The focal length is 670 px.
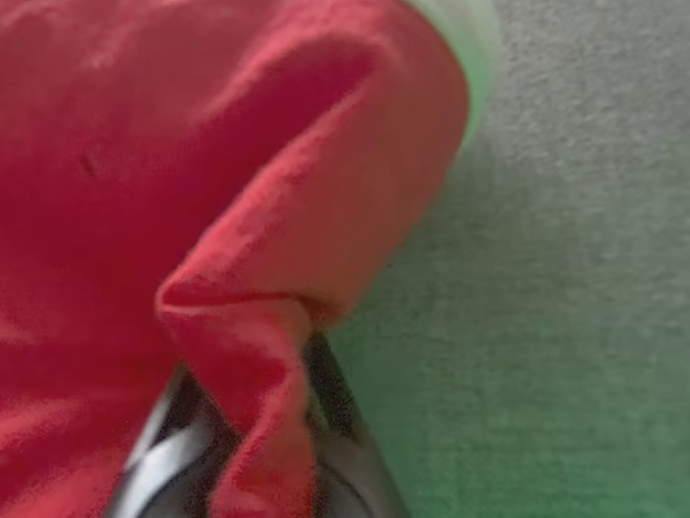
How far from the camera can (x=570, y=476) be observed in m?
0.089

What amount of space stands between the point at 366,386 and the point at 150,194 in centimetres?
4.3

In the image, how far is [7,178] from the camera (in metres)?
0.104

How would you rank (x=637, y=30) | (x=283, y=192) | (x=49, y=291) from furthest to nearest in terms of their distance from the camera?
1. (x=637, y=30)
2. (x=49, y=291)
3. (x=283, y=192)

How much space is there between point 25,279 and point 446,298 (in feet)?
0.217

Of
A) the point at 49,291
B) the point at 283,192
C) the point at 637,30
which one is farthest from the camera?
the point at 637,30

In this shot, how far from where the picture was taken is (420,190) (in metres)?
0.095

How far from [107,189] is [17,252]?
0.80 inches

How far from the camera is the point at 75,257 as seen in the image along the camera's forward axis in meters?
0.103

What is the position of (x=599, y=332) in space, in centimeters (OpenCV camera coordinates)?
(3.4, 1.0, 9.8)

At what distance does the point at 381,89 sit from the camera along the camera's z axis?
0.289 feet

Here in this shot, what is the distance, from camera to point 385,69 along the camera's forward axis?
8.9 cm

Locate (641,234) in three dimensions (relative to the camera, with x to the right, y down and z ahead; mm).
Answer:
(42, -3, 104)

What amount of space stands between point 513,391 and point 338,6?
2.27 inches

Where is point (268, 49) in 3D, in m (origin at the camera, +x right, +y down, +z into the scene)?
(-0.010, -0.028, 0.093)

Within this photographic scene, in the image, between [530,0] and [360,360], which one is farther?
[530,0]

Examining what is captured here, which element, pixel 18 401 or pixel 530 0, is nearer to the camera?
pixel 18 401

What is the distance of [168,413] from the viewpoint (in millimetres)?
80

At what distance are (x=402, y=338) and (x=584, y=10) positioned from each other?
71 millimetres

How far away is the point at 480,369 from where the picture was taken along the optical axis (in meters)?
0.098

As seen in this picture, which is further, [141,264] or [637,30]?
[637,30]

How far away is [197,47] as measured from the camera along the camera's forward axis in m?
0.098
